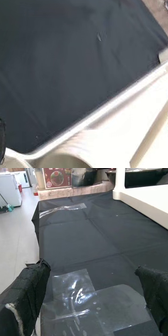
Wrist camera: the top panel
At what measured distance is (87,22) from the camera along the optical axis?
0.330 metres

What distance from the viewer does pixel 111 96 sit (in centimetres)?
27.5

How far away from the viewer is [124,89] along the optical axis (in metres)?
0.306

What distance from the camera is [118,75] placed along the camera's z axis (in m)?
0.314

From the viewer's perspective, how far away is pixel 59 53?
24.9 centimetres

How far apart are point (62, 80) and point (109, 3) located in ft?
0.833

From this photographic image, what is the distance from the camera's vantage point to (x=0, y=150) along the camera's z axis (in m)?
0.095

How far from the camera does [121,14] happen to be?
1.486 feet

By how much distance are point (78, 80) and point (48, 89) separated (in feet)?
0.146

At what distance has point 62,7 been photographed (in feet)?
0.994

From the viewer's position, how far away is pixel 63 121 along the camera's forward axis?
0.669 ft

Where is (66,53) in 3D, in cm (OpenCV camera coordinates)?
(-1.8, -3.1, 25.7)

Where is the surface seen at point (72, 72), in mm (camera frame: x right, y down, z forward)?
(-12, -11, 246)

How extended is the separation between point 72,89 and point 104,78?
0.063 meters

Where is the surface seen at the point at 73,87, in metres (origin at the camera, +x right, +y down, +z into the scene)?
(-0.010, 0.004, 0.236)
